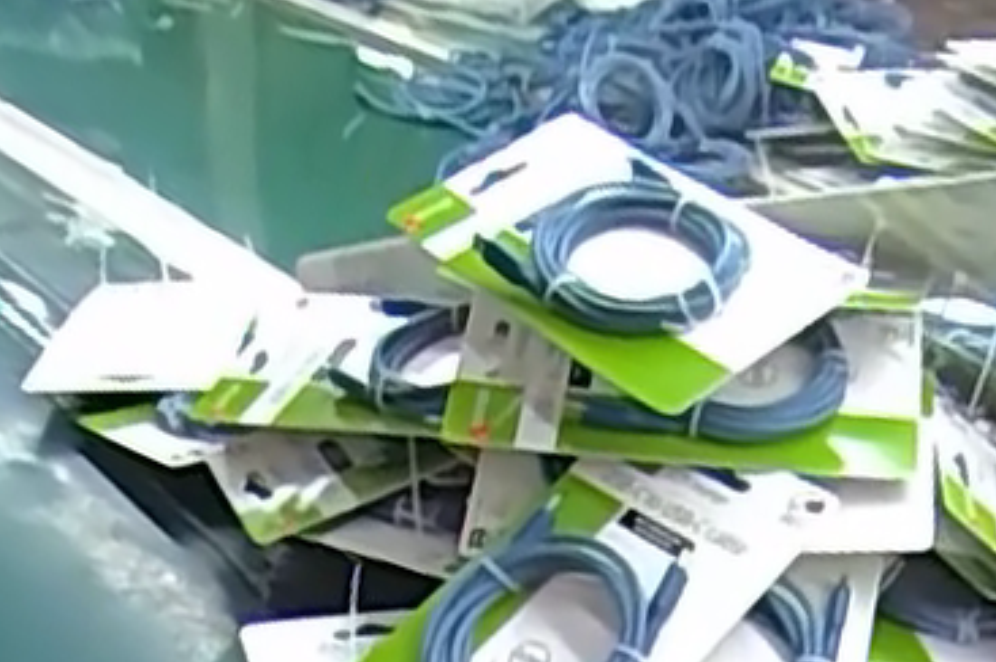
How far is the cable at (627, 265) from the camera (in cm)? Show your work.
Edge pixels: (390, 214), (864, 281)
Actual span ≈ 18.5 cm
Span in pixels = sqrt((864 - 390)^2 + (281 - 214)^2) = 479 px
Focal length ≈ 1730 px
Distance = focal length * actual span / span in pixels = 1730 * 18.5 / 479 = 66.8 cm
